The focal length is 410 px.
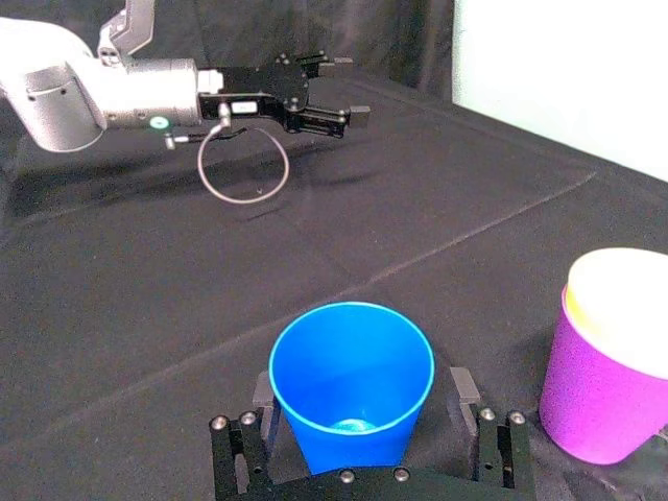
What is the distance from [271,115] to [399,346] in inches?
10.63

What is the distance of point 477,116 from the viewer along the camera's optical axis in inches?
23.11

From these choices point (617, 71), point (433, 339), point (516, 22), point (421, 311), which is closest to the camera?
point (433, 339)

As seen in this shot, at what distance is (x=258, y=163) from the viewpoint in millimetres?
497

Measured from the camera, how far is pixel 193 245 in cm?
37.0

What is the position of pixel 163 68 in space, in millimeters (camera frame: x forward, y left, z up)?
(341, 146, 158)

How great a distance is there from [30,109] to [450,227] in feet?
1.167

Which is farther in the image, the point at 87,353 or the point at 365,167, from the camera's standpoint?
the point at 365,167

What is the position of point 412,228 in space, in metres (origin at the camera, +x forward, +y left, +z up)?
(0.373, -0.067, 0.026)

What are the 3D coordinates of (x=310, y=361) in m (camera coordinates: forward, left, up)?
(0.192, 0.013, -0.049)

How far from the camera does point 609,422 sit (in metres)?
0.175

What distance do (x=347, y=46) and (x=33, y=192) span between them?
0.615m

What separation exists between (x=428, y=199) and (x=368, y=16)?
573 mm

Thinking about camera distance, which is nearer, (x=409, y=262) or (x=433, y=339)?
(x=433, y=339)

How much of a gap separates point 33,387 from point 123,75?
0.794ft

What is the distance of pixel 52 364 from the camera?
270mm

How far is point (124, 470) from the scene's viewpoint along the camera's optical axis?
0.212 meters

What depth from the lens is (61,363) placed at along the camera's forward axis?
0.270 metres

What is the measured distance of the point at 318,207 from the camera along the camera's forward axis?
1.344 ft

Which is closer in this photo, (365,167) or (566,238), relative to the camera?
(566,238)

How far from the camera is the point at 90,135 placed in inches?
13.90

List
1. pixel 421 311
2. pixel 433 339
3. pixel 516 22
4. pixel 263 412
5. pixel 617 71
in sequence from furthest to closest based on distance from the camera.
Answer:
1. pixel 516 22
2. pixel 617 71
3. pixel 421 311
4. pixel 433 339
5. pixel 263 412

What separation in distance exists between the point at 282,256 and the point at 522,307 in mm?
191
